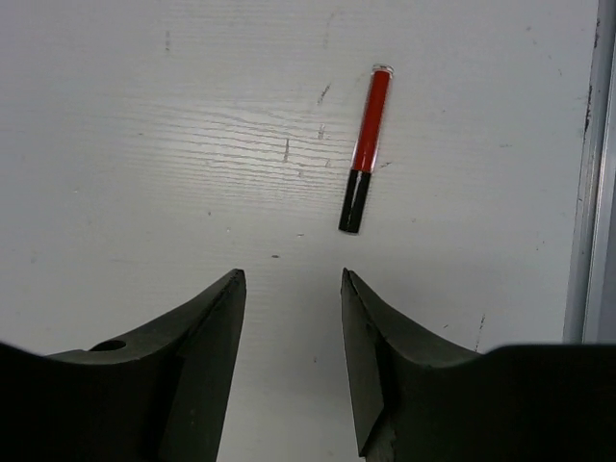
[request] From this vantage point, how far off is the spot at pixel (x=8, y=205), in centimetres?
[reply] about 24.9 cm
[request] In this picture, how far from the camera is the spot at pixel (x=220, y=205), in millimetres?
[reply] about 245 mm
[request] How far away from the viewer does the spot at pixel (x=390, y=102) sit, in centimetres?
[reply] about 23.6 cm
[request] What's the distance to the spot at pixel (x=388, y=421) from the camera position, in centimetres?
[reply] about 6.6 cm
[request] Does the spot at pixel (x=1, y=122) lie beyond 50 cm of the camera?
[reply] nope
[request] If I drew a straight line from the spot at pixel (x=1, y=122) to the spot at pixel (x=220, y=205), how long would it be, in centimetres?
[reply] about 15.5 cm
